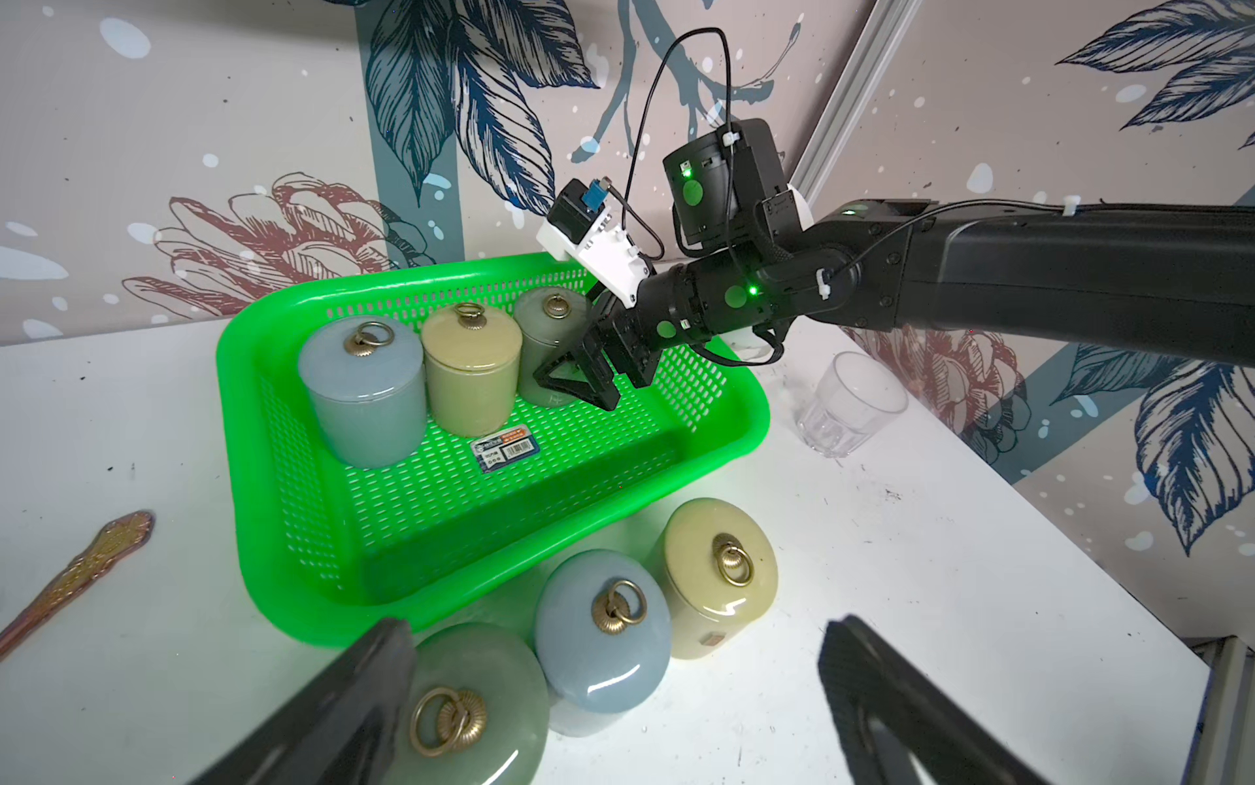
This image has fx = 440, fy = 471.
**How long is it, the blue-grey canister near (359, 364)? A rough figure will do.**
about 11 cm

**What depth would a depth sensor at the camera report for the blue-grey canister near (359, 364)? A rough figure will do.**
about 31 cm

